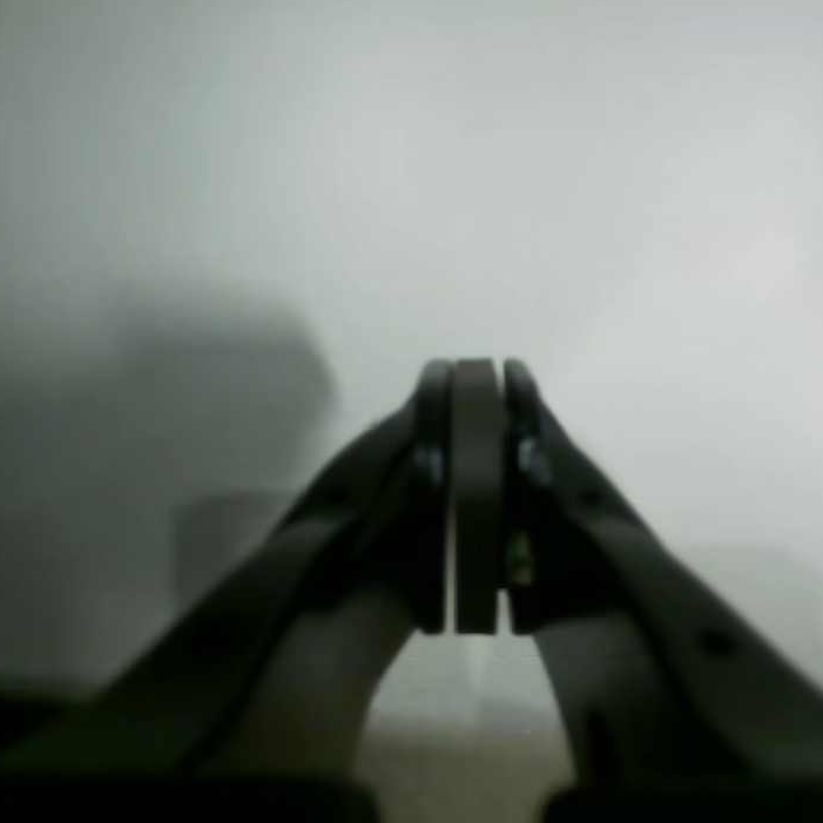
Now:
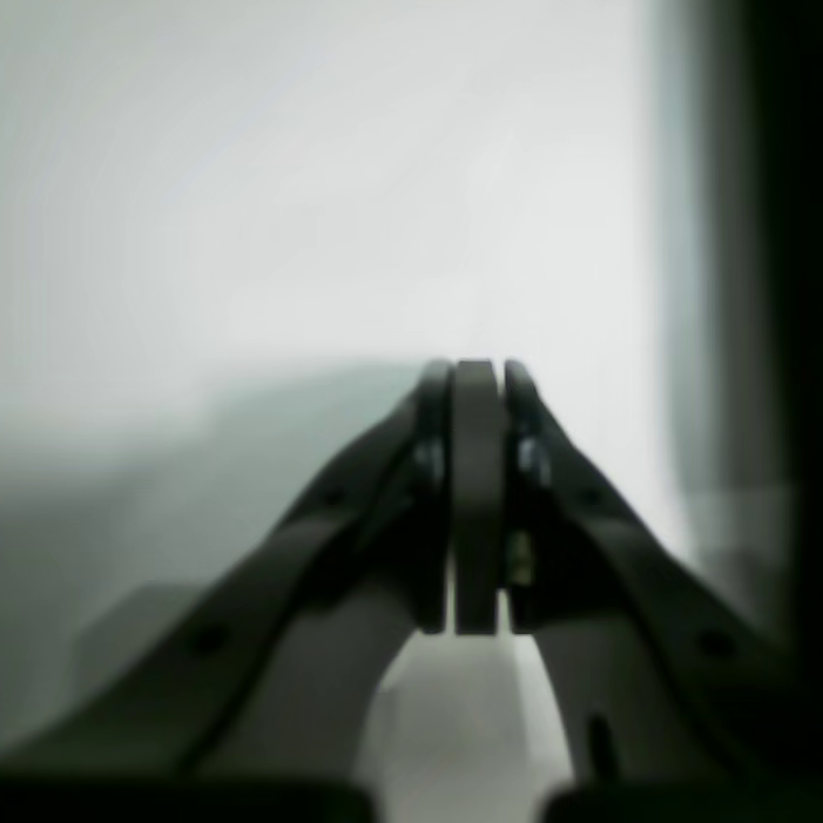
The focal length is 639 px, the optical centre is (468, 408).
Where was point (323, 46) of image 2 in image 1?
out of view
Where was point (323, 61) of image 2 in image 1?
out of view
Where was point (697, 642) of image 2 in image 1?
on the gripper
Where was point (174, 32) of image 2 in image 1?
out of view
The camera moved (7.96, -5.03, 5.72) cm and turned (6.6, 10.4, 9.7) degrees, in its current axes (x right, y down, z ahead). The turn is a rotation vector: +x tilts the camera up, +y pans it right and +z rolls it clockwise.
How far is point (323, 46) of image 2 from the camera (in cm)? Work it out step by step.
Match in image 1: out of view, so can't triangulate
Depth by eye: about 12.4 cm
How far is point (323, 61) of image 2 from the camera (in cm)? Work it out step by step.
Match in image 1: out of view, so can't triangulate
Depth by eye: about 12.3 cm
